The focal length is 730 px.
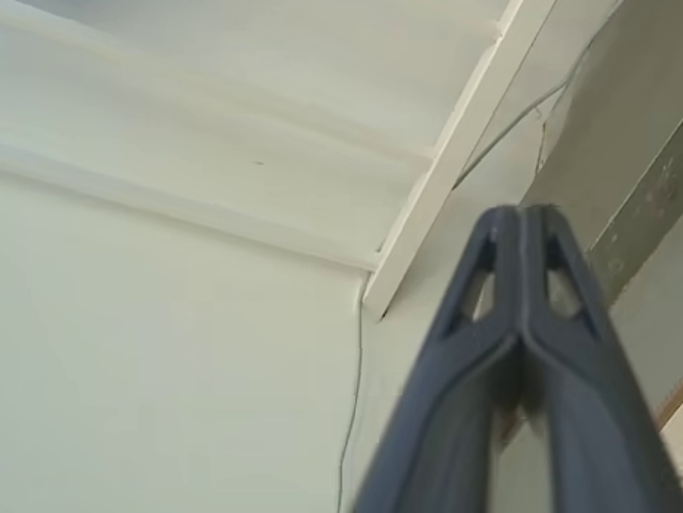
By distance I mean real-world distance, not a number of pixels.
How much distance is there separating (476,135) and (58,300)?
57.3 cm

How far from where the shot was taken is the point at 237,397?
3.458 ft

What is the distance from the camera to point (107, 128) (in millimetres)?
1028

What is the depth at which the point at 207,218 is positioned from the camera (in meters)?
1.013

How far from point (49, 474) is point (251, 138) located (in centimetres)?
49.2

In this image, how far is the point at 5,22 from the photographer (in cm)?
93.4

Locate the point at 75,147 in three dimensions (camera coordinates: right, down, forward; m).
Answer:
(-0.343, -0.146, 1.019)

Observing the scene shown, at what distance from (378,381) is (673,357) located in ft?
1.527

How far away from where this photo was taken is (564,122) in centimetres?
100.4

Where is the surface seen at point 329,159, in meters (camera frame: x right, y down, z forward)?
(-0.017, -0.144, 1.088)

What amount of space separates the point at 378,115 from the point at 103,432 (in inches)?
22.40

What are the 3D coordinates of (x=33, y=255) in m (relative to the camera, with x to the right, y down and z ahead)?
(-0.384, -0.006, 1.009)

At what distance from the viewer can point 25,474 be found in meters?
1.000

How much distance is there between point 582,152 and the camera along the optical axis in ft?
3.018

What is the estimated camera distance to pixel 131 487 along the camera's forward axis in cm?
102.5

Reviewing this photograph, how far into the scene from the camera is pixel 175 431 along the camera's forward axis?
40.83 inches

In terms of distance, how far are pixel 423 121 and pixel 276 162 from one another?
0.236 metres

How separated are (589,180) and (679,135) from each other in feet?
0.561
